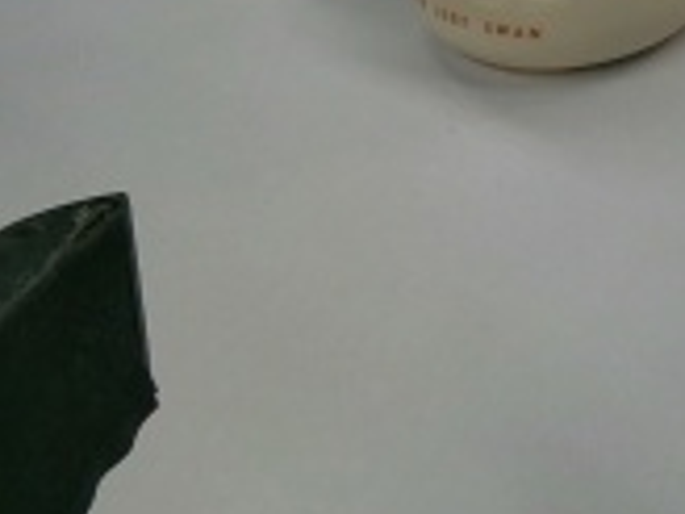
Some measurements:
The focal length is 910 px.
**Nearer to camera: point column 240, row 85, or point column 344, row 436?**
Point column 344, row 436

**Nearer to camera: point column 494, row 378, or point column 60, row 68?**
Point column 494, row 378

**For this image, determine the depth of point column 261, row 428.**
8.1 in

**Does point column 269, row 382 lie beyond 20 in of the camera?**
No

